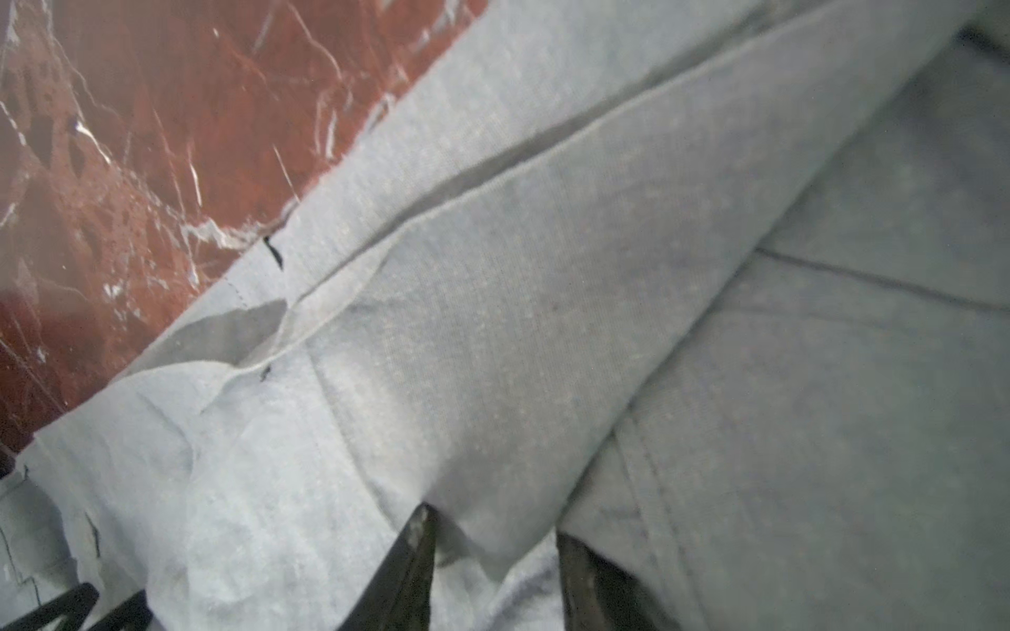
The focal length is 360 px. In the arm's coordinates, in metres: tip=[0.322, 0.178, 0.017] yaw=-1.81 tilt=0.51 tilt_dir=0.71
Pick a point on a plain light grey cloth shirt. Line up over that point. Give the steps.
Plain light grey cloth shirt: at (519, 338)
Spot straight below the gripper: (498, 503)
Gap right in the picture ≈ 0.006 m
Gap up in the picture ≈ 0.046 m
Picture right, in the arm's axes = (cos(yaw), sin(yaw)) = (cos(-1.81), sin(-1.81)) = (-0.237, -0.972)
Picture up, in the arm's axes = (-sin(yaw), cos(yaw)) = (0.972, -0.237)
Move = gap right · picture right + gap up · picture up = 0.006 · (-0.237, -0.972) + 0.046 · (0.972, -0.237) = (0.043, -0.017) m
New position = tip + move = (0.322, 0.178) + (0.043, -0.017) = (0.365, 0.161) m
Length of the move = √(0.043² + (-0.017)²) = 0.046 m
Lined up to begin with (within 0.02 m)? 0.046 ≥ 0.02, so no
